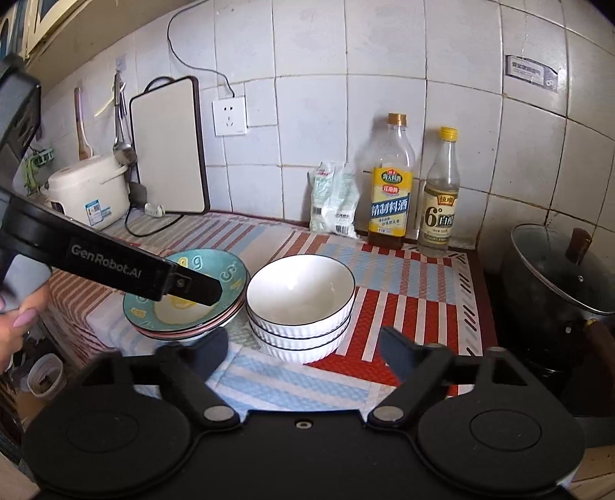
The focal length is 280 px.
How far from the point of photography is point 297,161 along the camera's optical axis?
59.8 cm

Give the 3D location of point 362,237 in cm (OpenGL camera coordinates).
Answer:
(12.6, 6.2, -59.5)

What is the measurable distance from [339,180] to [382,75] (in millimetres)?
238

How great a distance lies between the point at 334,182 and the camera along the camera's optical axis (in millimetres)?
575

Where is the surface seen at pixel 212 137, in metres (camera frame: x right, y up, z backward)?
(-0.224, 0.319, -0.633)

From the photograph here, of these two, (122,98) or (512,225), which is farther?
(122,98)

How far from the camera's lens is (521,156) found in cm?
40.4

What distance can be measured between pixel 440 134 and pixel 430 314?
1.021 ft

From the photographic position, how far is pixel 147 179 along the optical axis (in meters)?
0.730

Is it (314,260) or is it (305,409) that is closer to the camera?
(305,409)

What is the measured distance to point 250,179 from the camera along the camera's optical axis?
66.4 cm

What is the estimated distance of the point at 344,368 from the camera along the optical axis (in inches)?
12.99

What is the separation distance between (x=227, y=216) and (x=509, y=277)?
0.634 m

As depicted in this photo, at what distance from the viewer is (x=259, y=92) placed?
0.533 m

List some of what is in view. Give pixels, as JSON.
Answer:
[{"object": "egg plates", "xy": [183, 304]}]

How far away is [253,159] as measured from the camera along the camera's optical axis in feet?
2.063

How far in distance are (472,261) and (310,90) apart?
475 mm

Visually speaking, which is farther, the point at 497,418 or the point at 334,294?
the point at 334,294
